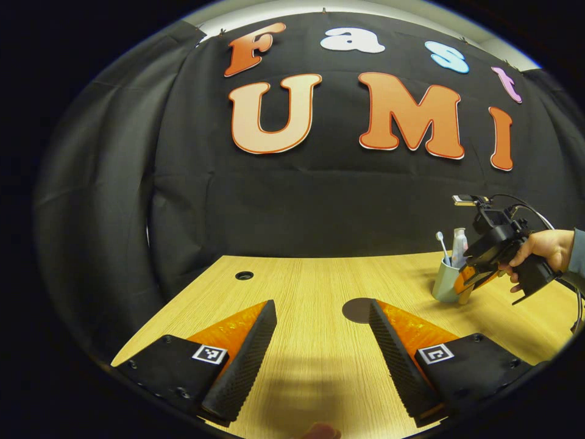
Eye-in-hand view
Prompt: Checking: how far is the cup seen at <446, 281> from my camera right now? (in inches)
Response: 13.3 inches

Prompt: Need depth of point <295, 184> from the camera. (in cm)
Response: 62.3 centimetres

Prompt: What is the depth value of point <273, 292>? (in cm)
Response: 50.5 centimetres

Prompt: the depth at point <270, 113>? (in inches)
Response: 22.0 inches

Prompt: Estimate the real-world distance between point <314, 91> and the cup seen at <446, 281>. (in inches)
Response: 29.3 inches

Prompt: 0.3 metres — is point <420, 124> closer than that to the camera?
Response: Nope

